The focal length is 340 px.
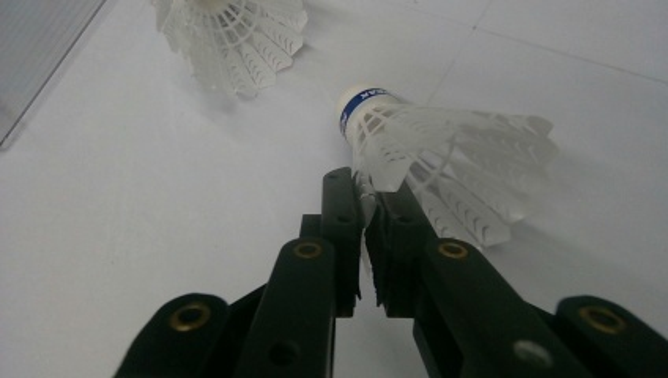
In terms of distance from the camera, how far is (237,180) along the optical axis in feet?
0.56

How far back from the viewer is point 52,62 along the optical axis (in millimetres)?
248

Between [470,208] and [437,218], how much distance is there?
12 mm

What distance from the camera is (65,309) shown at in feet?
0.60

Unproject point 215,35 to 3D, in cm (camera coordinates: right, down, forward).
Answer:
(-6.7, -8.8, 19.3)

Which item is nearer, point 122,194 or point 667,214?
point 667,214

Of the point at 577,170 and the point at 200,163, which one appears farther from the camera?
the point at 200,163

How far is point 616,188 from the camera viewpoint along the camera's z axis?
0.394ft

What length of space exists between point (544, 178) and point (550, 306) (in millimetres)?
44

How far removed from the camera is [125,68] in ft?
0.73

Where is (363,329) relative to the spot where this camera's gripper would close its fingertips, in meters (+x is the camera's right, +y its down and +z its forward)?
(0.003, 0.046, 0.021)

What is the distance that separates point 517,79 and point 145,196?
0.19 metres

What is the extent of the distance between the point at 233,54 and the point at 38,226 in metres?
0.16

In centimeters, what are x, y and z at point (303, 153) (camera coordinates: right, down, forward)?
(-1.4, -1.7, 16.3)

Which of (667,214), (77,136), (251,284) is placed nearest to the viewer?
(667,214)

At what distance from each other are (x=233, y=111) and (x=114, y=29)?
13.4 cm

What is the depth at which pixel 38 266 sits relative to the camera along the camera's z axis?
7.75 inches

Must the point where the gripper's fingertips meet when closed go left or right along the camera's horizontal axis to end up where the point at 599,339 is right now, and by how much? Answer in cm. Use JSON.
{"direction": "right", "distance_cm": 3.2}

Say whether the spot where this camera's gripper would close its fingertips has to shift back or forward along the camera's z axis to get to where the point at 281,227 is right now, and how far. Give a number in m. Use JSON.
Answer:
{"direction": "forward", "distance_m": 0.043}

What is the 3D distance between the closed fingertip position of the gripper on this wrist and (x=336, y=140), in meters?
0.06

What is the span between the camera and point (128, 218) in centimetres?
18.5

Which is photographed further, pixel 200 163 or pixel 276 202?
pixel 200 163

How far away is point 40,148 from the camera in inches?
8.91

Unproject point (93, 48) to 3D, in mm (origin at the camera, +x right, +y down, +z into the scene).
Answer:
(-168, -100, 239)

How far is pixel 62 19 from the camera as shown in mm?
259

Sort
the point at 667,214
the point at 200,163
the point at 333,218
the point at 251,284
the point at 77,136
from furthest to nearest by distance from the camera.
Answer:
the point at 77,136, the point at 200,163, the point at 251,284, the point at 667,214, the point at 333,218
